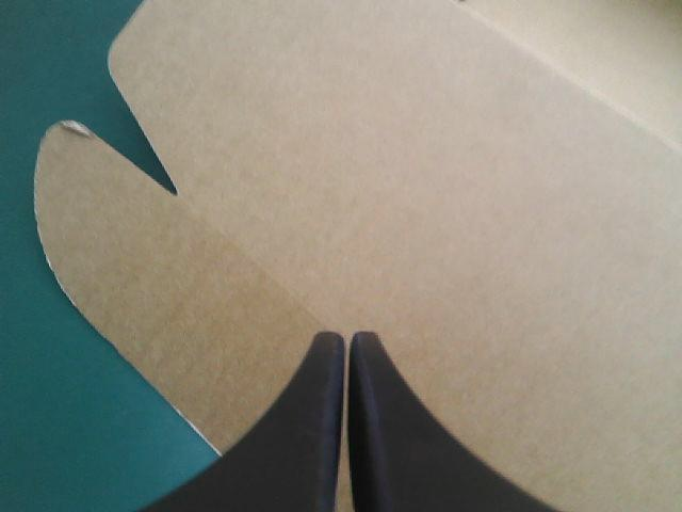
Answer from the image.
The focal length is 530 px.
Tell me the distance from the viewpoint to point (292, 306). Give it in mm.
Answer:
about 311 mm
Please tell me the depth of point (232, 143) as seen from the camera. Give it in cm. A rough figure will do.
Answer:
about 32 cm
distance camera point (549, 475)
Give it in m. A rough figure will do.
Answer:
about 0.26 m
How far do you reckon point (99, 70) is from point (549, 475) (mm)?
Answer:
about 362 mm
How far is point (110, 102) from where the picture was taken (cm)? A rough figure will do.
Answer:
about 35 cm
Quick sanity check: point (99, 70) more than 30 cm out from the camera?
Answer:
yes
